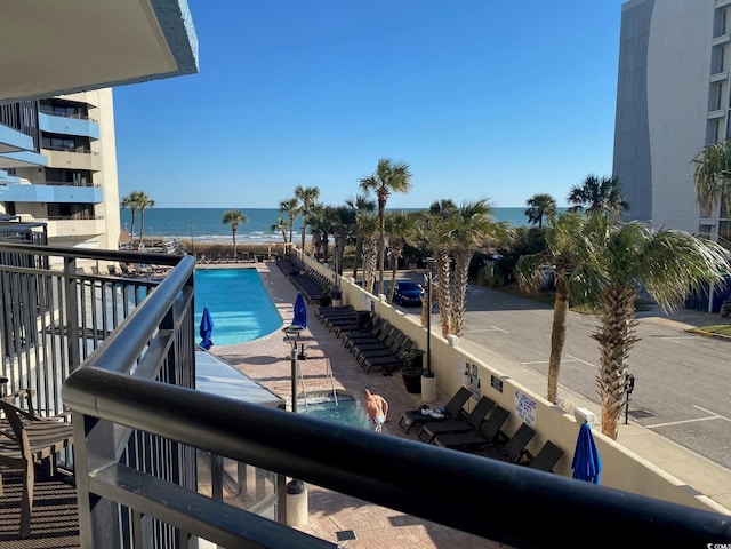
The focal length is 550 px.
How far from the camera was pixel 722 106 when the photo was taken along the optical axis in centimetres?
3531

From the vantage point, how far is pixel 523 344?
22250mm

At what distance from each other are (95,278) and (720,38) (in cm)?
4263

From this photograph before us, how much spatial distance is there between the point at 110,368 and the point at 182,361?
4.73ft

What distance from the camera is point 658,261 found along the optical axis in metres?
10.1

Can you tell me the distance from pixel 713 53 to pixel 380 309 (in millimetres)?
30163

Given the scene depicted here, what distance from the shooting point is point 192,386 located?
9.95 feet

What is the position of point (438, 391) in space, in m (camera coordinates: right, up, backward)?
(2.08, -3.36, -15.91)

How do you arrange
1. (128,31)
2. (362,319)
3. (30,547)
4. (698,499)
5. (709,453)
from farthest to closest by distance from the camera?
(362,319) → (709,453) → (698,499) → (30,547) → (128,31)

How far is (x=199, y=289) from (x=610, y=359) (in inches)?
1239

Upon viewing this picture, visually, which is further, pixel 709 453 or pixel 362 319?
pixel 362 319

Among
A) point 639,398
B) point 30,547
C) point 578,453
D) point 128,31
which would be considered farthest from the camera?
point 639,398

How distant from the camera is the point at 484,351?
20.9 meters

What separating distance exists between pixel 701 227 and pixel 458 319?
84.8ft

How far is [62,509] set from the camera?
3701mm

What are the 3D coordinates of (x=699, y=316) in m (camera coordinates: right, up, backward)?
(17.70, -2.21, -29.34)

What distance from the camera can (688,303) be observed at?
106 ft

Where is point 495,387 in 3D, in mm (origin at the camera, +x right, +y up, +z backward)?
(3035, -2634, -12969)

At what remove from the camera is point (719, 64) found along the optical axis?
118ft

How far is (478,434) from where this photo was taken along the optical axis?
12.1 m

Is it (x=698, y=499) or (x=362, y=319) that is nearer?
(x=698, y=499)

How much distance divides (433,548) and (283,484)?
2442mm

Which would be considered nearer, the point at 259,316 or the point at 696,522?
the point at 696,522
